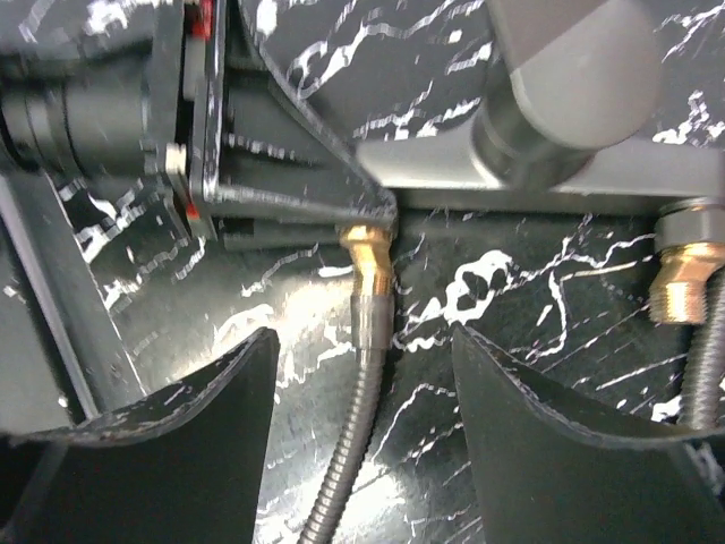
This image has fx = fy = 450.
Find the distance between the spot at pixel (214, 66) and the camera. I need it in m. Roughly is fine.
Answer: It's roughly 0.17 m from the lens.
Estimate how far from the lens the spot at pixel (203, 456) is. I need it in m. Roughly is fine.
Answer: Its depth is about 0.08 m.
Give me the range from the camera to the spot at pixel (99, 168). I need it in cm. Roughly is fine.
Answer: I'd say 19 cm.
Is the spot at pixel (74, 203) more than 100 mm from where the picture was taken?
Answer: Yes
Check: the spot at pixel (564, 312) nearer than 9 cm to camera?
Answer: No
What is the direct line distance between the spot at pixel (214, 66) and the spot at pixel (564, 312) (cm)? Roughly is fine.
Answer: Looks like 19 cm.
